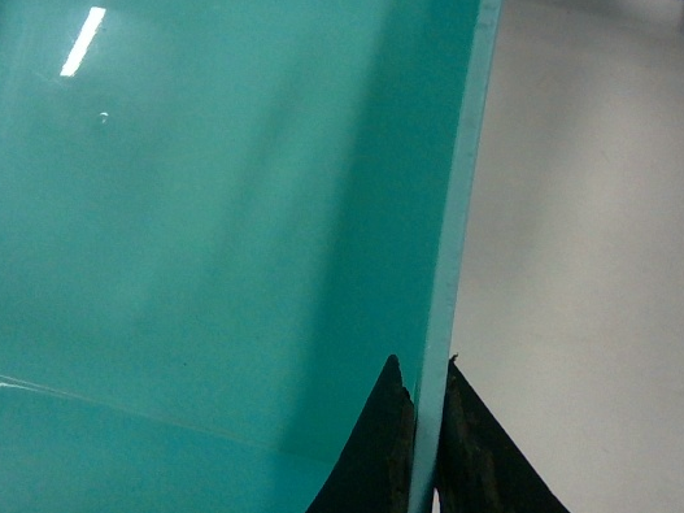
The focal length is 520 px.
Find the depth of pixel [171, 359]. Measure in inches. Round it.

The depth is 8 in.

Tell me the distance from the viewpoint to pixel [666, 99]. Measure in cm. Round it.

I'd estimate 28 cm.

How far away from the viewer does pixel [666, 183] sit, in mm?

I'd estimate 271 mm.

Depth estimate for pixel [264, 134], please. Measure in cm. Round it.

It's 21 cm away.

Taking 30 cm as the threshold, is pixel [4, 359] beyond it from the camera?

Nope

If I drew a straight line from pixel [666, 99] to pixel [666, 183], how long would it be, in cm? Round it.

It comes to 5 cm.

